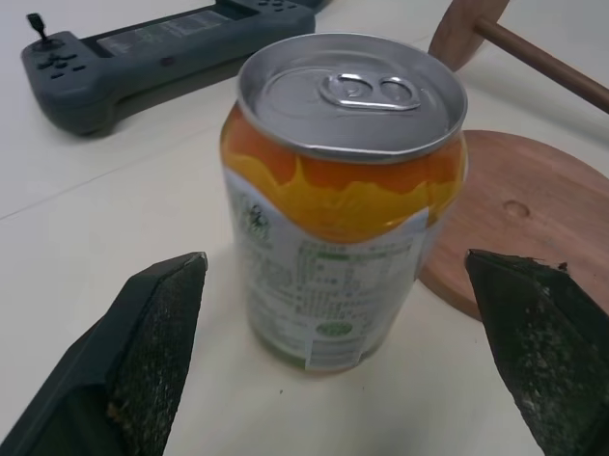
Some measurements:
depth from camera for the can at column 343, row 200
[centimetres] ~8.5 cm
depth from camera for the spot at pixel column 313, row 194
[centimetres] ~8.5 cm
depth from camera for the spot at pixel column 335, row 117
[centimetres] ~9.0 cm
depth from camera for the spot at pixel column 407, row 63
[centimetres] ~11.1 cm
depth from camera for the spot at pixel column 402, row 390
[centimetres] ~15.4 cm
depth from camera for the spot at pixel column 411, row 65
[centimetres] ~11.1 cm
